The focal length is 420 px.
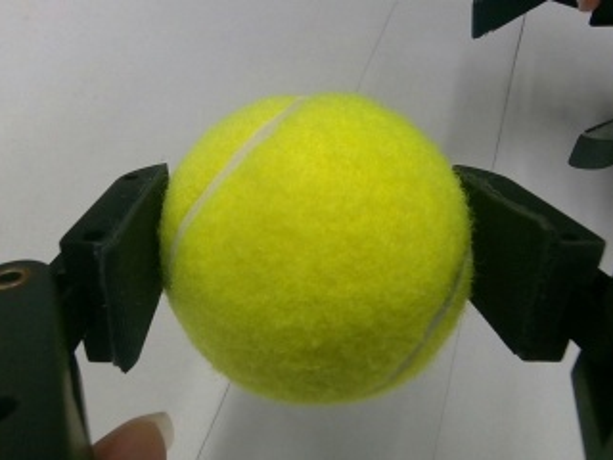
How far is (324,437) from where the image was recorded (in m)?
0.176

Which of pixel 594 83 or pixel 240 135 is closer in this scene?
pixel 240 135

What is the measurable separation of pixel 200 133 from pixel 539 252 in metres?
0.195

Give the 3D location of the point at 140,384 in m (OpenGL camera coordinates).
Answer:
(-0.070, -0.065, -0.172)

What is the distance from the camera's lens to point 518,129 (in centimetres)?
27.3

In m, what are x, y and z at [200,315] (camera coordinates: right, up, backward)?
(-0.021, -0.017, -0.081)

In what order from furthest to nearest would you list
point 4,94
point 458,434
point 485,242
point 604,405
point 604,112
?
point 604,112 → point 4,94 → point 458,434 → point 485,242 → point 604,405

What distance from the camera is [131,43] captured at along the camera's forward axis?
0.256 meters

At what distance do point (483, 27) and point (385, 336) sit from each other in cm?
20.1

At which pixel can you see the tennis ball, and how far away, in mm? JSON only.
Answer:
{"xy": [317, 244], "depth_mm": 73}

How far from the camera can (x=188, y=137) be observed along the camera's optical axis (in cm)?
23.1

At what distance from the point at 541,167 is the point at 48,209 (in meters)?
0.280

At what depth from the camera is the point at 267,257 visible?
74 millimetres

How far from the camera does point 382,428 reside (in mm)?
181

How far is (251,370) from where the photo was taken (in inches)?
3.17

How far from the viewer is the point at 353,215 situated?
2.89 inches

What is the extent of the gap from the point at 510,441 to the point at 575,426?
34 mm

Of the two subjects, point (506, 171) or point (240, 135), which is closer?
point (240, 135)
